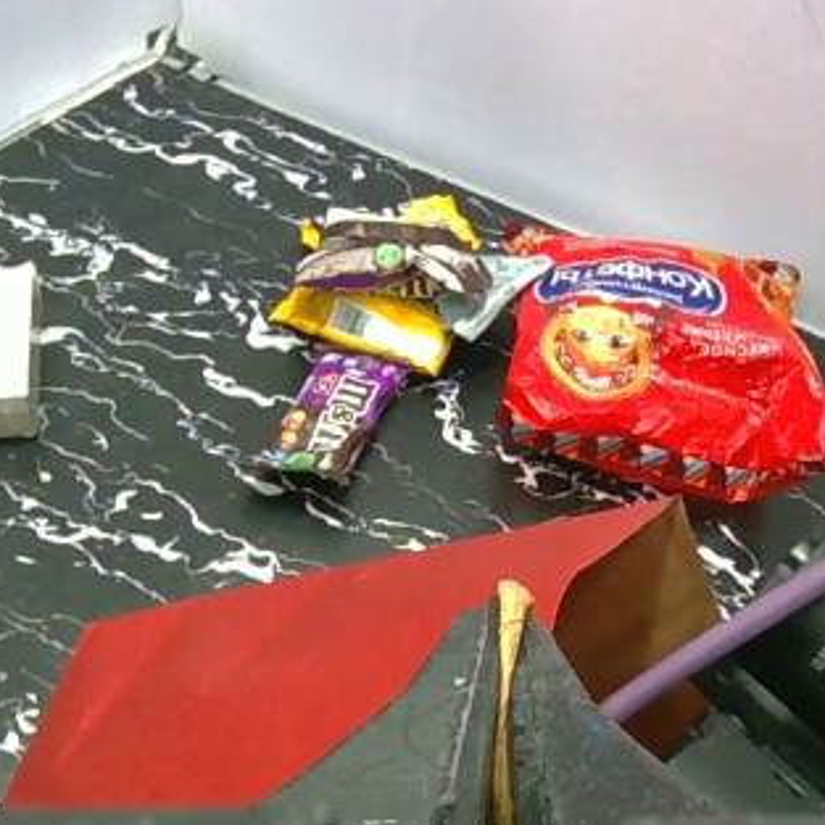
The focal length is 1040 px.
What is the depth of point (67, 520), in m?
0.564
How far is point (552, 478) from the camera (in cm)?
63.6
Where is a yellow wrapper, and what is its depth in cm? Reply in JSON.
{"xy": [396, 330], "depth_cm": 66.5}
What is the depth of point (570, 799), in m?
0.082
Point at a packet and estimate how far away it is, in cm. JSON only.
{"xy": [351, 391], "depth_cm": 63.5}
